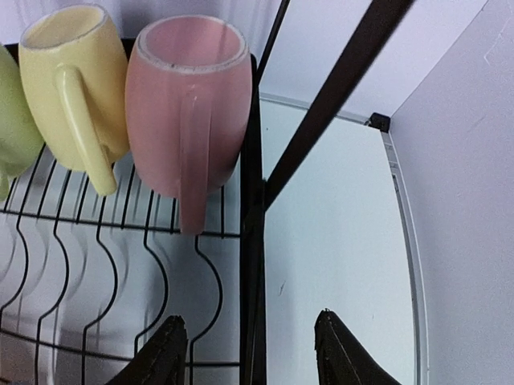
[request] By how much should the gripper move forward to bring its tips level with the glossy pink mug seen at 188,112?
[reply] 2.8 inches.
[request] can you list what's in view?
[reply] mugs, a wire rack, gripper fingers, pale surfaces
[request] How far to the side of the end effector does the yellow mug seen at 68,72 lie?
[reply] Left by 3.7 inches.
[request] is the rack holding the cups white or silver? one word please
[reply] black
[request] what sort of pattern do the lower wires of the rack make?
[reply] they make a row of wavy, curved lines.
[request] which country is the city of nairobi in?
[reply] kenya
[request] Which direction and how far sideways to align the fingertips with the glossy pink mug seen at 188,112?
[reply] Left by 1.1 inches.
